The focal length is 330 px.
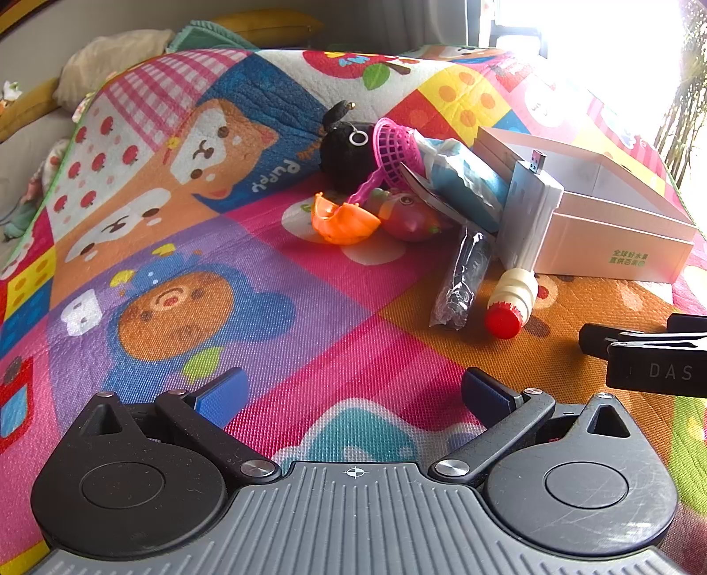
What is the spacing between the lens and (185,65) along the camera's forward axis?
0.360m

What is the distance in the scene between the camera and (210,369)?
0.512 ft

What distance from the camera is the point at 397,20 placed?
0.651 meters

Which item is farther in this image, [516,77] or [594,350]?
[516,77]

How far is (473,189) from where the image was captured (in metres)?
0.227

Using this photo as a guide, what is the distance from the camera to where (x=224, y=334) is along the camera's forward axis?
17.5cm

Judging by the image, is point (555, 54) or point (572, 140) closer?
point (572, 140)

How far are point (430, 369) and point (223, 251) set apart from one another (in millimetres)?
173

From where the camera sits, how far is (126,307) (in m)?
0.187

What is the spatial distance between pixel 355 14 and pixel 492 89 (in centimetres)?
67.4

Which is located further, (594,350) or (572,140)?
(572,140)

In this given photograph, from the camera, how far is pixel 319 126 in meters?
0.361

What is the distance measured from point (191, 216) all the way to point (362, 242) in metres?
0.173

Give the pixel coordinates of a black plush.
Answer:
(346, 153)

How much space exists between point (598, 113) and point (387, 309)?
625 millimetres

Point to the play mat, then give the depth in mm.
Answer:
(176, 221), 279 mm

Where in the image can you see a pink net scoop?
(393, 151)

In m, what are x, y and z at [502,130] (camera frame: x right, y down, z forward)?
(0.175, -0.195, 0.333)

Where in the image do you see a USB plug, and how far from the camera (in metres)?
[530,217], 0.195 metres

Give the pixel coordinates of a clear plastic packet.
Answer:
[464,279]

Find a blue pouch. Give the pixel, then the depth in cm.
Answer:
[464,177], 22.4 cm

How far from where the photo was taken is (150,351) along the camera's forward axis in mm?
161

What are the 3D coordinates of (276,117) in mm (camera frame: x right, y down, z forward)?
(-96, -215, 356)
